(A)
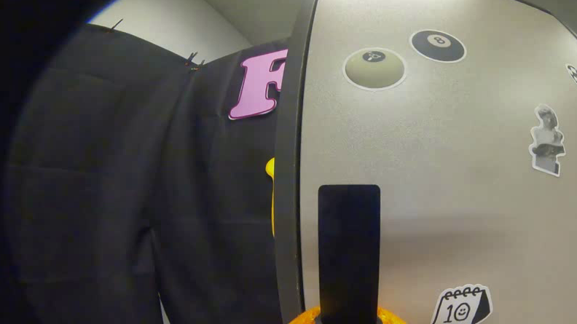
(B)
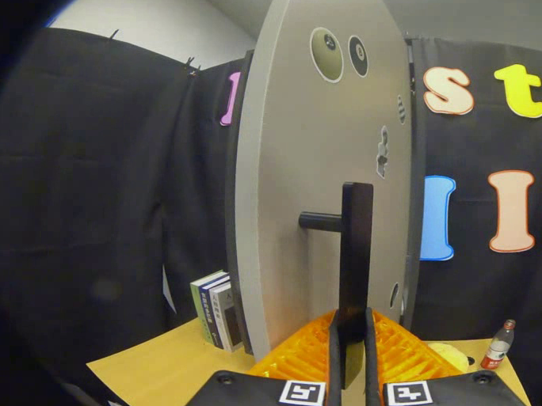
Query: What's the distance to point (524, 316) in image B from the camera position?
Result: Around 455 mm.
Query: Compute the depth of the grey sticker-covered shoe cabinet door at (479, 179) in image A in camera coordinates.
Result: Around 108 mm.
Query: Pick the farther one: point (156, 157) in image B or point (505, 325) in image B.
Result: Point (156, 157) in image B.
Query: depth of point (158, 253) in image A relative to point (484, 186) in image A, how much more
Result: Around 573 mm.
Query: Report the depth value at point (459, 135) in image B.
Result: Around 613 mm.
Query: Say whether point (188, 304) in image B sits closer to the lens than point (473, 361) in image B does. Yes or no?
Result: No.
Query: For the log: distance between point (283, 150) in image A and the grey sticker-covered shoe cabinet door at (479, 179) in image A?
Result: Around 124 mm.
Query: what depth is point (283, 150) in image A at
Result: Around 154 mm.
